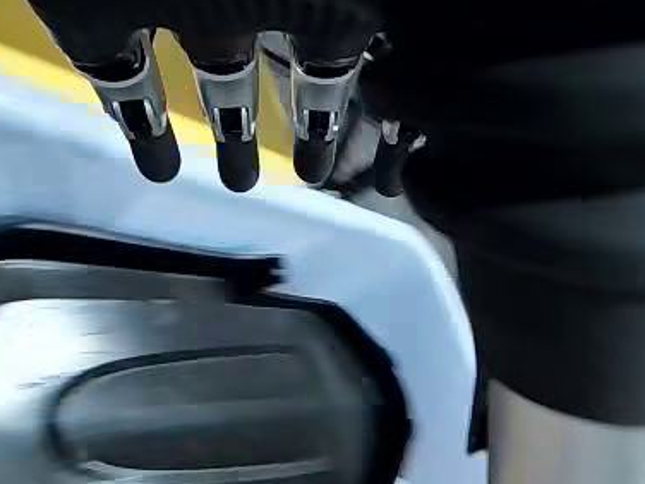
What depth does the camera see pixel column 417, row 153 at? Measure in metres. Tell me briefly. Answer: Estimated at 0.072 m.
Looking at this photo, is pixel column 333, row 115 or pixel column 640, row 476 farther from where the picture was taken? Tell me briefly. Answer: Pixel column 333, row 115.
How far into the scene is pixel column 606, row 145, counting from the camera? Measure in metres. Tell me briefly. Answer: Depth: 0.053 m.
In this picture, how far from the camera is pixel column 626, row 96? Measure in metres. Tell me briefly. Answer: About 0.051 m.
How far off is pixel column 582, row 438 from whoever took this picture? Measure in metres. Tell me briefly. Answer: Close to 0.067 m.
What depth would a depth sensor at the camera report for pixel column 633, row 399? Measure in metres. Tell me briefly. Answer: The camera is 0.063 m from pixel column 633, row 399.
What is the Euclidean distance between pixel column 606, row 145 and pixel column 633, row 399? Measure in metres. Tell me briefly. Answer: Close to 0.030 m.
